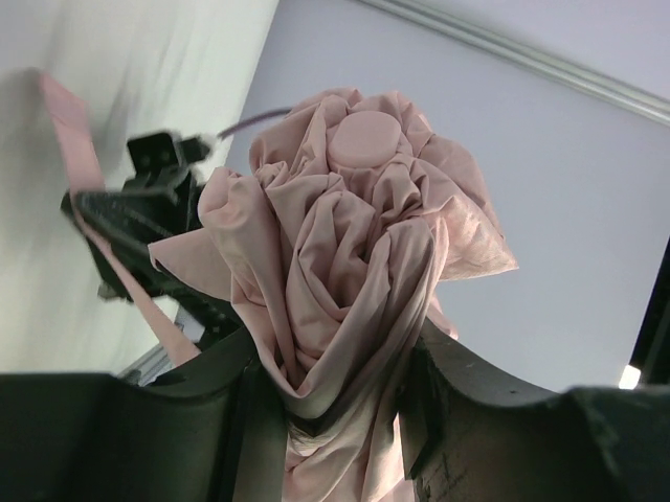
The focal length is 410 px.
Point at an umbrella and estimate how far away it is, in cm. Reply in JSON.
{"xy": [345, 272], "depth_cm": 8.9}
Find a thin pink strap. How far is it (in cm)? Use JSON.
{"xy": [73, 136], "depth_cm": 28.0}
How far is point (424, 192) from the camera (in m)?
0.092
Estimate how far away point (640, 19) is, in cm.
74.9
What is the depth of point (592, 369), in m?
0.873
